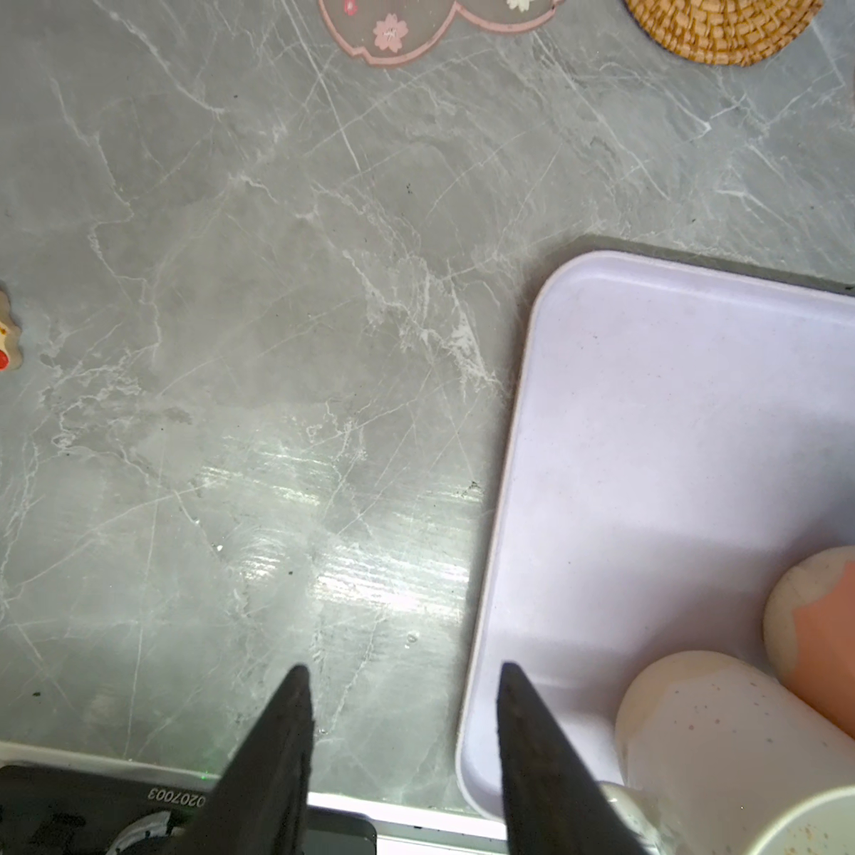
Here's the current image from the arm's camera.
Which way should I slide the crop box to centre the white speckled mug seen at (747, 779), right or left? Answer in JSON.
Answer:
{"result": "right"}
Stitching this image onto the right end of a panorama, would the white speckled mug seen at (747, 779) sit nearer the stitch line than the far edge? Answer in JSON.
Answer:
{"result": "no"}
